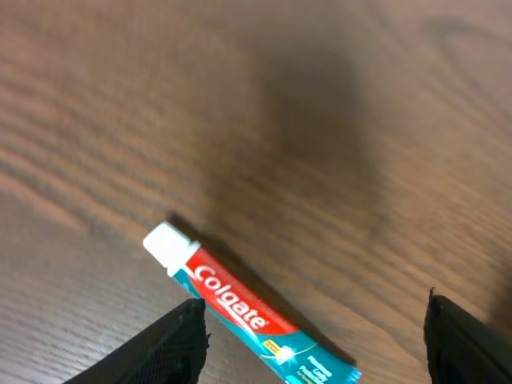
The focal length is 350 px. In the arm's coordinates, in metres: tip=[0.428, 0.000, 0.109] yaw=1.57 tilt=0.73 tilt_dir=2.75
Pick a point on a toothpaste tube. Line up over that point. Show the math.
Toothpaste tube: pixel (249, 309)
Where the gripper would land: (246, 290)
Gap right in the picture ≈ 0.002 m
Gap up in the picture ≈ -0.010 m
Picture right, in the arm's axes = (cos(yaw), sin(yaw)) = (cos(1.57), sin(1.57)) = (0.001, 1.000)
Picture up, in the arm's axes = (-sin(yaw), cos(yaw)) = (-1.000, 0.001)
Move = gap right * picture right + gap up * picture up = 0.002 * (0.001, 1.000) + (-0.010) * (-1.000, 0.001) = (0.010, 0.002) m
Goal = tip + move = (0.428, 0.000) + (0.010, 0.002) = (0.438, 0.002) m
Length of the move = sqrt(0.010^2 + 0.002^2) = 0.010 m
Already lined up (within 0.02 m)? 0.010 < 0.02, so yes
